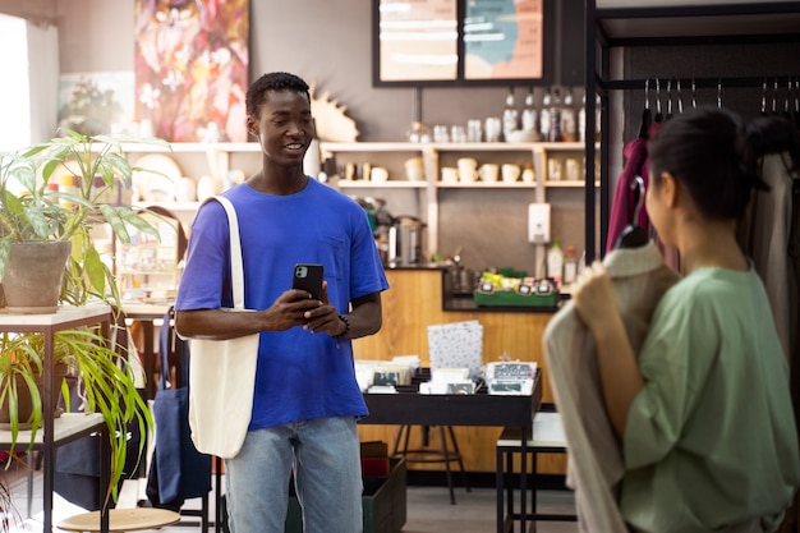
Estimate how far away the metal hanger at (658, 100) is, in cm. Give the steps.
Edges: (659, 78), (658, 123)
Real size ~ 14.2 cm
Size in the image = sqrt((659 - 658)**2 + (123 - 78)**2) = 45 px
Focal length ~ 1170 px
Depth = focal length * real size / size in the image = 1170 * 14.2 / 45 = 369.2 cm
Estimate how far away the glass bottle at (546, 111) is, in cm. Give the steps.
Edges: (546, 89), (545, 141)
Real size ~ 35.6 cm
Size in the image = sqrt((546 - 545)**2 + (141 - 89)**2) = 52 px
Depth = focal length * real size / size in the image = 1170 * 35.6 / 52 = 801.0 cm
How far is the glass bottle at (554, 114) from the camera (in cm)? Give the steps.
Edges: (555, 87), (554, 142)
Real size ~ 37.5 cm
Size in the image = sqrt((555 - 554)**2 + (142 - 87)**2) = 55 px
Depth = focal length * real size / size in the image = 1170 * 37.5 / 55 = 797.7 cm
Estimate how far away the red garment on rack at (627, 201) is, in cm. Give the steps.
Edges: (626, 144), (614, 247)
Real size ~ 27.2 cm
Size in the image = sqrt((626 - 614)**2 + (247 - 144)**2) = 104 px
Depth = focal length * real size / size in the image = 1170 * 27.2 / 104 = 306.0 cm
